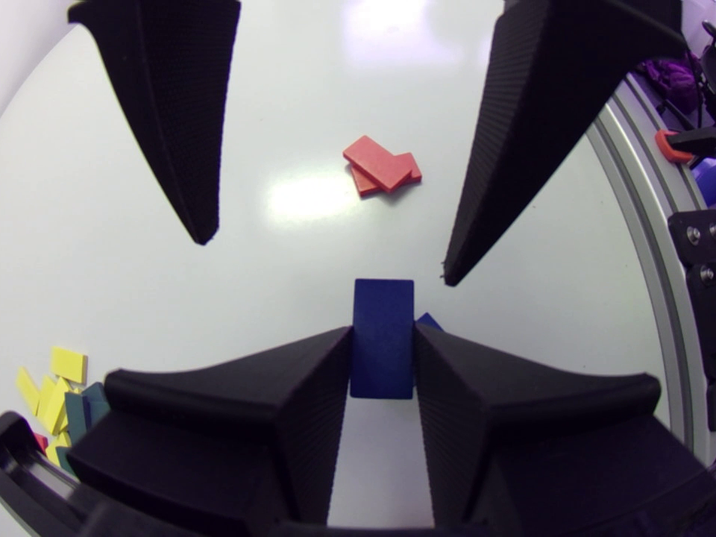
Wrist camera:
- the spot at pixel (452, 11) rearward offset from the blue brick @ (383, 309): 14.0 centimetres
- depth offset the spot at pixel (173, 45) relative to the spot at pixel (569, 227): -13.8 centimetres
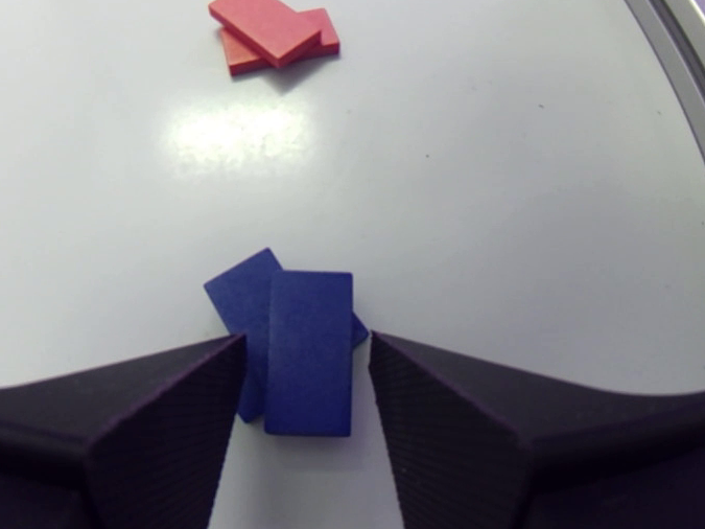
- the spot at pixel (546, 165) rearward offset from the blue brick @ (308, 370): 3.6 centimetres
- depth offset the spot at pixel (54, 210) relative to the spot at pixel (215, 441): 4.4 centimetres
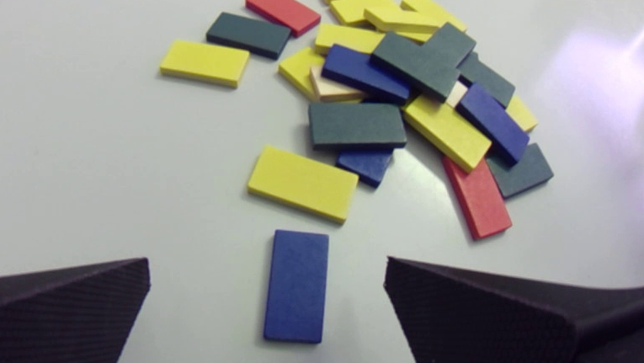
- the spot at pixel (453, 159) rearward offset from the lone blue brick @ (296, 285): 3.1 centimetres
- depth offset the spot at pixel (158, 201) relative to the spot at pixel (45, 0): -4.8 centimetres
